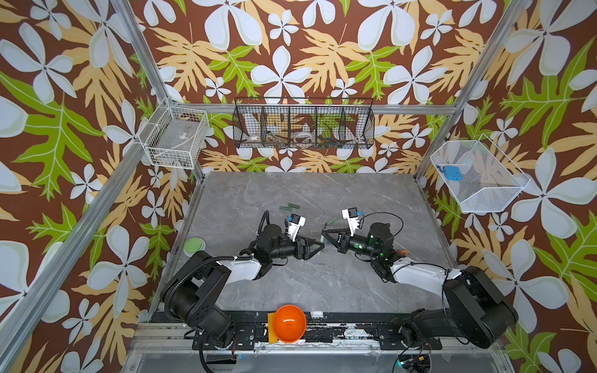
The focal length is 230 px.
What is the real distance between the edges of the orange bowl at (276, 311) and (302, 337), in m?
0.115
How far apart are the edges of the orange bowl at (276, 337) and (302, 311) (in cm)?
11.2
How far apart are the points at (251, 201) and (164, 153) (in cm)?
44.5
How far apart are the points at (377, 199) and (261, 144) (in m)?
0.625
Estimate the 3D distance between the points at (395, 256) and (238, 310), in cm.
57.2
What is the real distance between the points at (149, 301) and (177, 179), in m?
0.518
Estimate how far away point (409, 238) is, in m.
0.993
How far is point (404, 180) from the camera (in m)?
1.224
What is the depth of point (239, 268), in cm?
56.5
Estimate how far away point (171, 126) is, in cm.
92.6
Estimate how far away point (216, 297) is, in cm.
48.3
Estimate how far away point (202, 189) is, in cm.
119.7
